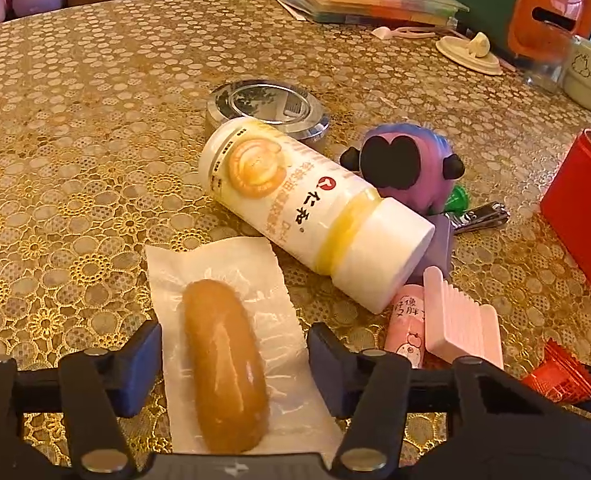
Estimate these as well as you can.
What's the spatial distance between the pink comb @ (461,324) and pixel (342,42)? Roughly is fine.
around 35 centimetres

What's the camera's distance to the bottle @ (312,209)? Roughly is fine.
around 17 centimetres

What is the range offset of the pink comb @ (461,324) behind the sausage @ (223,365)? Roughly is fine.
around 4 centimetres

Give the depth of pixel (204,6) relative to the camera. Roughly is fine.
around 45 centimetres

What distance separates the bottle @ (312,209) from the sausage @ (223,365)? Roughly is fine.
around 7 centimetres

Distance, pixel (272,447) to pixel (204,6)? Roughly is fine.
around 47 centimetres

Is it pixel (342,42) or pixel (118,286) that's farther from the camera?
pixel (342,42)

